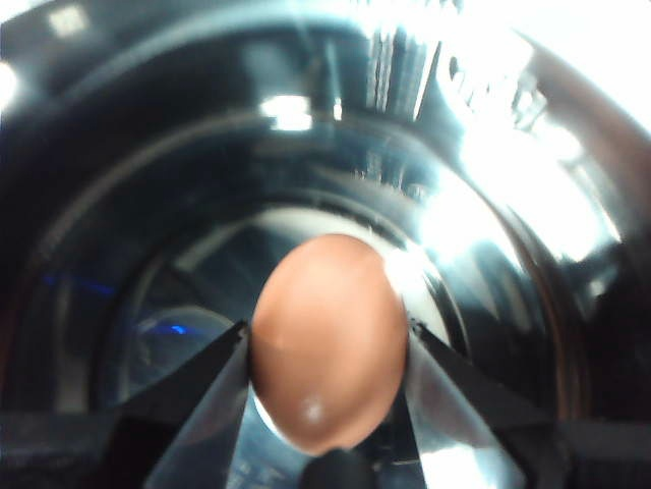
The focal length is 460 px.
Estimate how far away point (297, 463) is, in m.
0.176
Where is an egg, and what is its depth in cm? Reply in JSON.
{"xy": [329, 328], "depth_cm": 11.2}
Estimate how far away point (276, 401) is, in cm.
11.3
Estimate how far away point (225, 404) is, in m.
0.101
